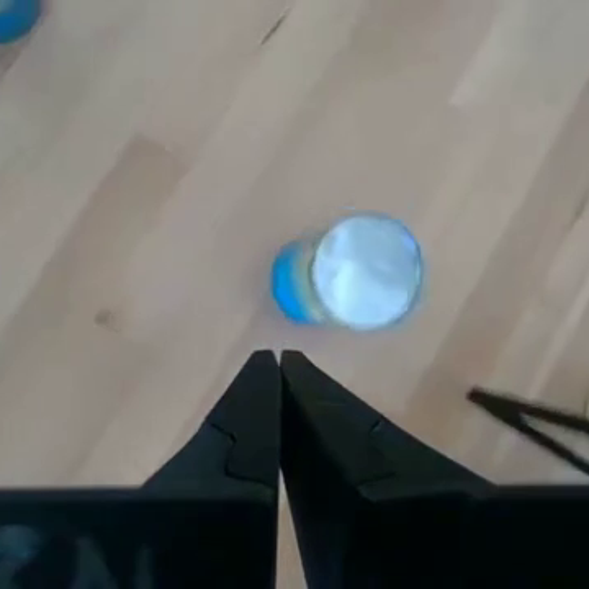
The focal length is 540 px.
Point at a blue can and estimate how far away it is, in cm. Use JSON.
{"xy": [346, 270], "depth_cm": 29.5}
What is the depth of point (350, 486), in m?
0.062
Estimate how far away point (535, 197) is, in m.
0.430
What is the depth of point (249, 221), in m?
0.392
